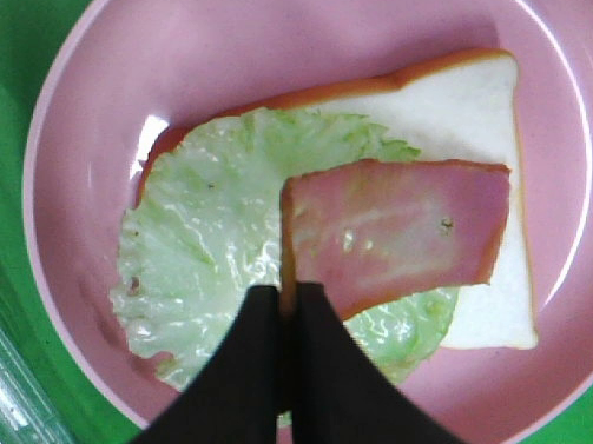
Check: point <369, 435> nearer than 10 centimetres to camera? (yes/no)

Yes.

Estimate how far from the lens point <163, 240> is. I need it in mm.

192 millimetres.

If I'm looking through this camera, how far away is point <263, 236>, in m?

0.189 metres.

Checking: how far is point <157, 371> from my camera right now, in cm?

21.0 centimetres.

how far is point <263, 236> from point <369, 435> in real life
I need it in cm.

12.2 centimetres.

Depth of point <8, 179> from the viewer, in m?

0.201 metres.

